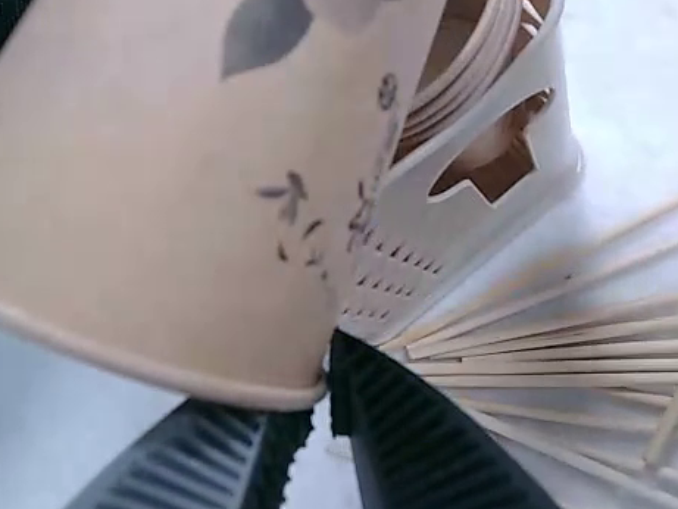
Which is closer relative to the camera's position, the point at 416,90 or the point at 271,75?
the point at 271,75

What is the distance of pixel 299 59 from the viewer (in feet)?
0.43

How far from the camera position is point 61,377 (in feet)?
1.36

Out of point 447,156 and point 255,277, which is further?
point 447,156

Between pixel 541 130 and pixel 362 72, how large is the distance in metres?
0.10

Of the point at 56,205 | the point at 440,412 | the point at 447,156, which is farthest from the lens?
the point at 447,156

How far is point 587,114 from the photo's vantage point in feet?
1.00

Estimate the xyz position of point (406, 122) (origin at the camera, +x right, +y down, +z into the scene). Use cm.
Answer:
(1.7, -3.3, 16.3)

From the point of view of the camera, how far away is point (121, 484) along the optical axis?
12.3 centimetres

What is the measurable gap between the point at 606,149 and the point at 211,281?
231 millimetres

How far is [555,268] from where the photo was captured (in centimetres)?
30.0

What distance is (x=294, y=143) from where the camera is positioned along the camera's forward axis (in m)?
0.13

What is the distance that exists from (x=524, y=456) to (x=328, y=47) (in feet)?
0.74

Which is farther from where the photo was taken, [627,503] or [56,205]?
[627,503]

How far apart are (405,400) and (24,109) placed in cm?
9.9

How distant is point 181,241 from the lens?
4.91 inches

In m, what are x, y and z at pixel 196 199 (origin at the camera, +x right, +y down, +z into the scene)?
(-0.027, -0.010, 0.125)

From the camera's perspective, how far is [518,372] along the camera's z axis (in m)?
0.30

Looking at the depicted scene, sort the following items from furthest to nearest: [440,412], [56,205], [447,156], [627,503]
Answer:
1. [627,503]
2. [447,156]
3. [440,412]
4. [56,205]

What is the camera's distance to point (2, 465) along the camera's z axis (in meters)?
0.42

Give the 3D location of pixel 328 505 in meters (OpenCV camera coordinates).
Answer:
(-0.005, 0.122, 0.331)

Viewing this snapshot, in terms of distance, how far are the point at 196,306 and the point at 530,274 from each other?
211mm

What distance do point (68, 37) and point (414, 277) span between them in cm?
17.4
